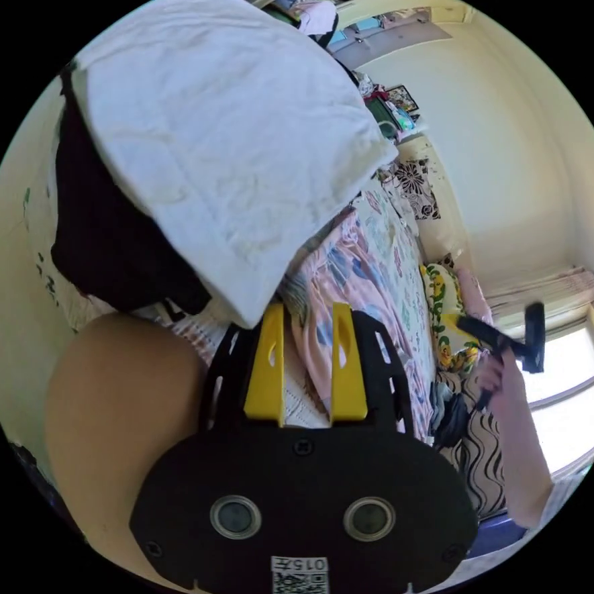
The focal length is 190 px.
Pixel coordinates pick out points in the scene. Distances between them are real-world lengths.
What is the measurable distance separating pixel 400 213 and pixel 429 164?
1.014 meters

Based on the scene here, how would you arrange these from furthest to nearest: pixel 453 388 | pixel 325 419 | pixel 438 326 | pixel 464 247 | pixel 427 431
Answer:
pixel 464 247 → pixel 438 326 → pixel 453 388 → pixel 427 431 → pixel 325 419

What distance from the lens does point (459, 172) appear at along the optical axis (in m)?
1.415

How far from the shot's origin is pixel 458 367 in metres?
1.284

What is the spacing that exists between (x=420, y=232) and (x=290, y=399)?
8.345ft

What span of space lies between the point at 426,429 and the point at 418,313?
649 mm

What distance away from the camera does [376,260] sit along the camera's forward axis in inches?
21.22

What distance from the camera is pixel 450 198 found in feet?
5.317

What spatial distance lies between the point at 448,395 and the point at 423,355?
1.616 ft

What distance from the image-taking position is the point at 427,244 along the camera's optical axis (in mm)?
2036

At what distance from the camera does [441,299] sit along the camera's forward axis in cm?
139.8

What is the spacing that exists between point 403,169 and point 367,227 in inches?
65.67

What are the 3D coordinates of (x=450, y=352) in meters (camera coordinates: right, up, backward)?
(1.248, -0.456, -1.176)

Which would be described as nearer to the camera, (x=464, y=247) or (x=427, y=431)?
(x=427, y=431)

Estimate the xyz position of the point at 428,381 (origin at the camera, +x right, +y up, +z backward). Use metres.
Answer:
(0.795, -0.518, -0.903)

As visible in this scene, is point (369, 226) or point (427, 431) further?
point (427, 431)

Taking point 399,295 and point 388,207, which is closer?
point 399,295

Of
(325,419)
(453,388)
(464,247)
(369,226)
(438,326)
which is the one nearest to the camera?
(325,419)

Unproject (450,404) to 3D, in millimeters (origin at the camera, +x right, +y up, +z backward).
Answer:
(971, -690, -827)

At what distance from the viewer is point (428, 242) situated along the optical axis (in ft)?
6.594

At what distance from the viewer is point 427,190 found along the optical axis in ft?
5.029

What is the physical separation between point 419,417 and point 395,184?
176.7 cm

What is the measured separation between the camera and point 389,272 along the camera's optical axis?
626 millimetres
